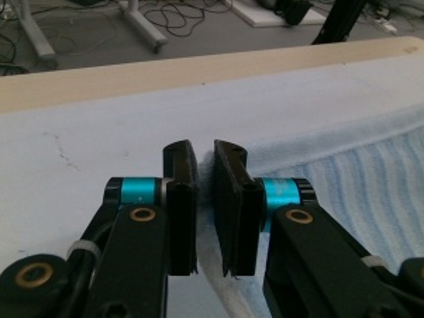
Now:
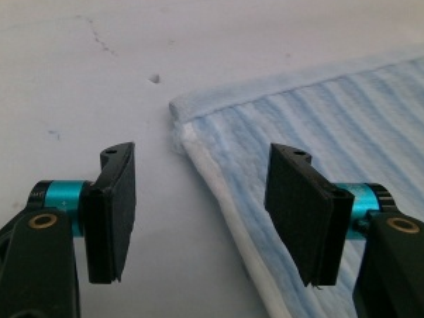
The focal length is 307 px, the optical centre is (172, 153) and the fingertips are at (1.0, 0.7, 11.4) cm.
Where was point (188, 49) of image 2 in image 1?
[141, 160]
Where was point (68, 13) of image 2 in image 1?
[36, 130]
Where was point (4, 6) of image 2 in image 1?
out of view
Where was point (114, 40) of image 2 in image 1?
[77, 154]
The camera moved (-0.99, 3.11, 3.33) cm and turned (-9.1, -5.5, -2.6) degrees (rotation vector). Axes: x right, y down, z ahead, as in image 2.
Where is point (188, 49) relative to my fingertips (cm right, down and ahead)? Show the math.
In image 1: (141, 160)
Lens distortion: small
With the camera's turn undone = (141, 160) rotated by (9.1, 5.5, 2.6) degrees = (171, 110)
Disparity in y = 110 - 49 = 61 px
Pixels from centre = 110 - 153 = -43 px
Depth = (focal length * move down - pixels from centre * move ahead) / disparity = (307 * 3.11 - (-43) * 3.33) / 61 = (954.77 - (-143.19)) / 61 = 1097.96 / 61 = 18.0 cm
Right of the camera = (x - centre x) * depth / focal length = (188 - 172) * 18.0 / 307 = 0.9 cm
Down from the camera = (y - centre y) * depth / focal length = (49 - 153) * 18.0 / 307 = -6.1 cm
Offset = (right, down, depth) - fingertips = (0.9, -6.1, 18.0) - (1.0, 0.7, 11.4) = (-0.1, -6.8, 6.6) cm
Between the fingers? no
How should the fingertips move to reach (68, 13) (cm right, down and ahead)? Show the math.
In image 1: (36, 130)
Lens distortion: small
With the camera's turn undone = (36, 130) rotated by (9.1, 5.5, 2.6) degrees = (69, 76)
Disparity in y = 76 - 13 = 63 px
Pixels from centre = 76 - 153 = -77 px
Depth = (focal length * move down - pixels from centre * move ahead) / disparity = (307 * 3.11 - (-77) * 3.33) / 63 = (954.77 - (-256.41)) / 63 = 1211.18 / 63 = 19.2 cm
Right of the camera = (x - centre x) * depth / focal length = (68 - 172) * 19.2 / 307 = -6.5 cm
Down from the camera = (y - centre y) * depth / focal length = (13 - 153) * 19.2 / 307 = -8.8 cm
Offset = (right, down, depth) - fingertips = (-6.5, -8.8, 19.2) - (1.0, 0.7, 11.4) = (-7.5, -9.5, 7.8) cm
Between the fingers? no
